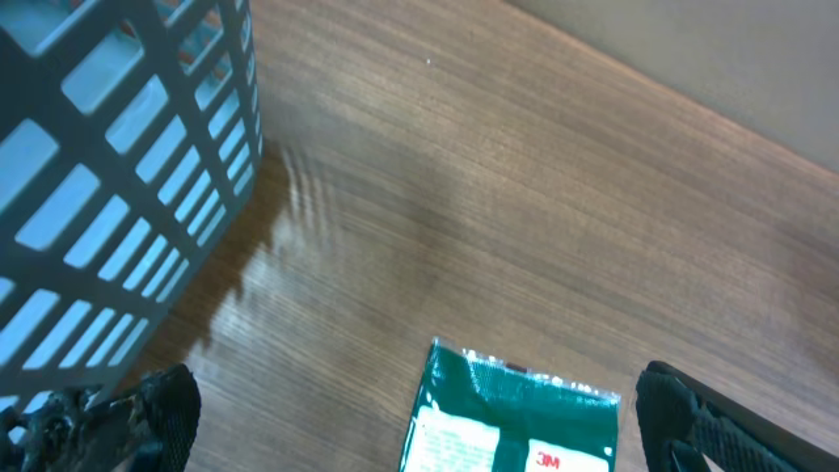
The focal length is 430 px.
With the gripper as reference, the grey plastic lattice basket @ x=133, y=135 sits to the left.
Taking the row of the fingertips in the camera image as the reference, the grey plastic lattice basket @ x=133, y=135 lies above it.
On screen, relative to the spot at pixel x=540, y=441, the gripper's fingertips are higher.
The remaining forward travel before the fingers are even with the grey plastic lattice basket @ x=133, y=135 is 7.3 cm.
